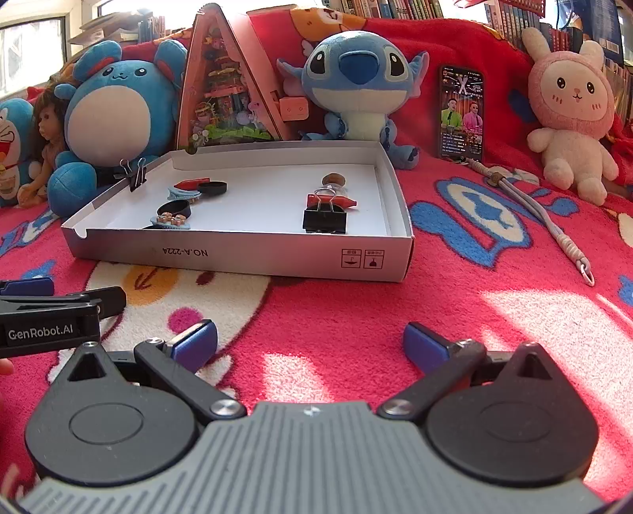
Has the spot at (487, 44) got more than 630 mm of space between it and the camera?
no
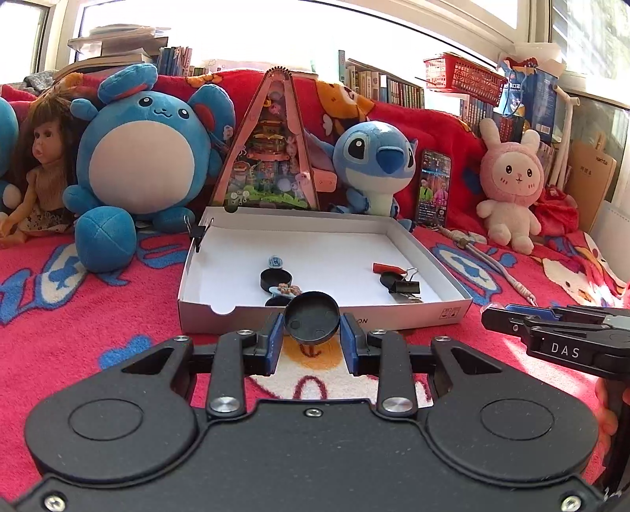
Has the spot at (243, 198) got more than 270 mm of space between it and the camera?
yes
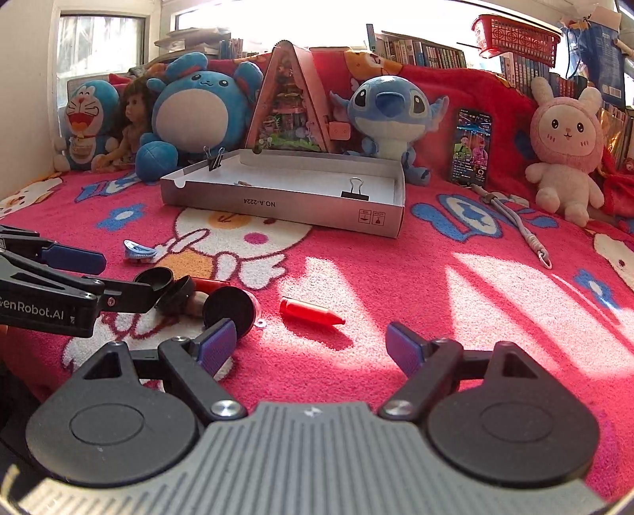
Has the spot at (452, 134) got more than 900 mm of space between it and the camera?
no
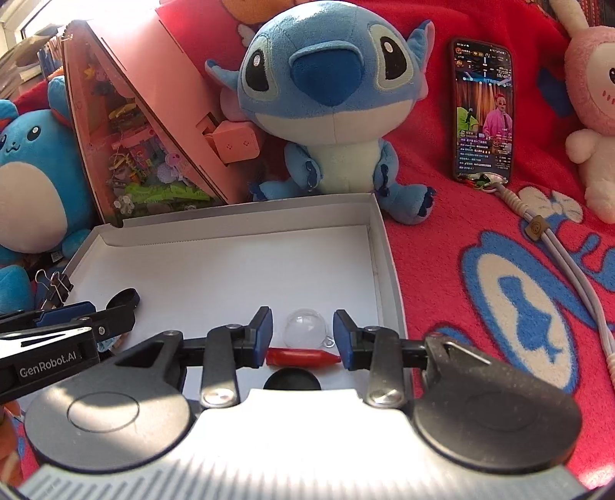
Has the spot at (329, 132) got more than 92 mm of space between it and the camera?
yes
